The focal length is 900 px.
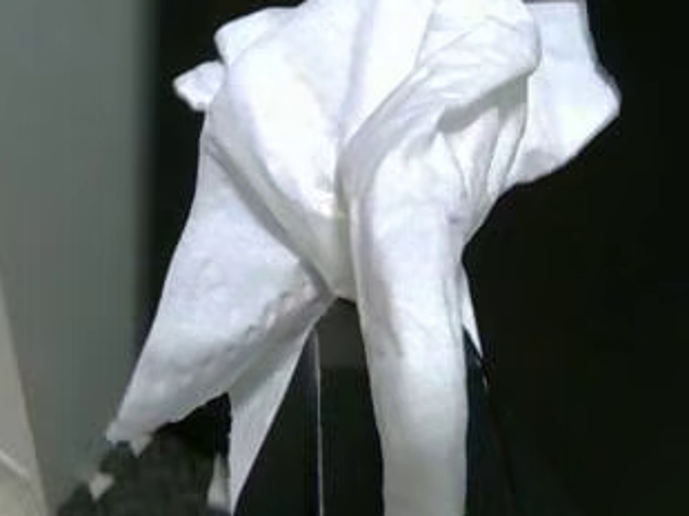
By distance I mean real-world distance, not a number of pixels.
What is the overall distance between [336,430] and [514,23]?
59 mm

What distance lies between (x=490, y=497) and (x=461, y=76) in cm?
4.9

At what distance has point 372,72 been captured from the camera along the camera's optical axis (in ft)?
0.358

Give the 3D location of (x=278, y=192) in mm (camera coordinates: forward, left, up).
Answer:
(106, 8, 8)

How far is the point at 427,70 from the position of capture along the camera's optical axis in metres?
0.105

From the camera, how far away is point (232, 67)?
0.388 ft

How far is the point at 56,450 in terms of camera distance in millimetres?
754

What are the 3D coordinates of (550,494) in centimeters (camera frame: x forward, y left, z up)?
(7.4, -1.6, -1.9)

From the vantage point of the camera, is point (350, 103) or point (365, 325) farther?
point (350, 103)

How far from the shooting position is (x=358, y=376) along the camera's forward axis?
82 millimetres

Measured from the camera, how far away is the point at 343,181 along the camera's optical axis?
0.098 meters

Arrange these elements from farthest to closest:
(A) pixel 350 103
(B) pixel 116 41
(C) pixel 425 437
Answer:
(B) pixel 116 41 > (A) pixel 350 103 > (C) pixel 425 437

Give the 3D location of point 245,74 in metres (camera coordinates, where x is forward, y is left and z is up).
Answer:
(0.115, 0.013, 0.024)

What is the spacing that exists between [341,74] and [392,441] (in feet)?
0.178

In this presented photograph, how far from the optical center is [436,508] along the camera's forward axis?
7.3 centimetres

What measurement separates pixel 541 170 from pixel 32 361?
1.870 ft

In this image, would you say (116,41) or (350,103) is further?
(116,41)

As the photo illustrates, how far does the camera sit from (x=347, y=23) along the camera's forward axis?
0.119 metres

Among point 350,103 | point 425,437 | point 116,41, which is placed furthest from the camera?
point 116,41

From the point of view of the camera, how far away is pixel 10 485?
83.3 cm

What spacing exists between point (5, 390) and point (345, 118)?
24.47 inches
